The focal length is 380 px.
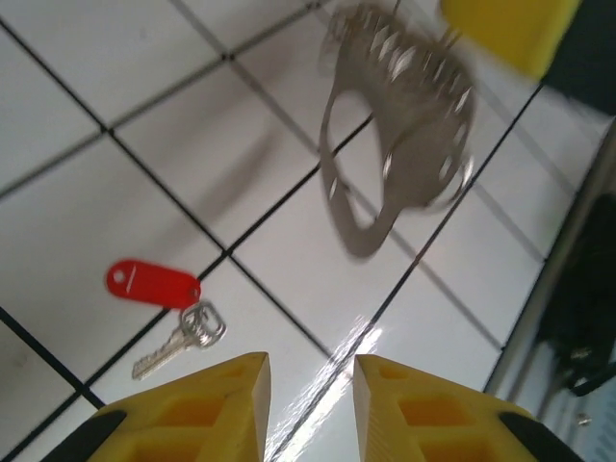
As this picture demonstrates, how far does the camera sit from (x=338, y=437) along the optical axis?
8.85 inches

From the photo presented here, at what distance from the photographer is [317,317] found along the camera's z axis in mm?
240

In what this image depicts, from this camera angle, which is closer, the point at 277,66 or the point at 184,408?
the point at 184,408

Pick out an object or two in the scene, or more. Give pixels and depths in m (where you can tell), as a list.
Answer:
- keyring [395, 135]
- small silvery key [184, 339]: 0.207 m

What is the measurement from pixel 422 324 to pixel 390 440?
8.84 inches

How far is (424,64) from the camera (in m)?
0.12

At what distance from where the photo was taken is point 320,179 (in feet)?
0.88

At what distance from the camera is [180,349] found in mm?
205

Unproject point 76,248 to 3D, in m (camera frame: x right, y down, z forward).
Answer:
(-0.121, 0.008, 0.199)

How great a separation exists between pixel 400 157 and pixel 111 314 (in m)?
0.17

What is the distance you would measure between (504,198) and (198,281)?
0.28m

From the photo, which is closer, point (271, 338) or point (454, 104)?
point (454, 104)

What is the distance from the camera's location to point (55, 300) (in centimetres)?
18.9

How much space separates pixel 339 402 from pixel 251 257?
0.339 feet

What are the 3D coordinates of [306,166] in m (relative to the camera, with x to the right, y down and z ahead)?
(0.000, -0.047, 0.268)

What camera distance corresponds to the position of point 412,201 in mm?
119

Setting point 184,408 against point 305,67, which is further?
point 305,67

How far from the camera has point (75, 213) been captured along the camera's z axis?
203 millimetres
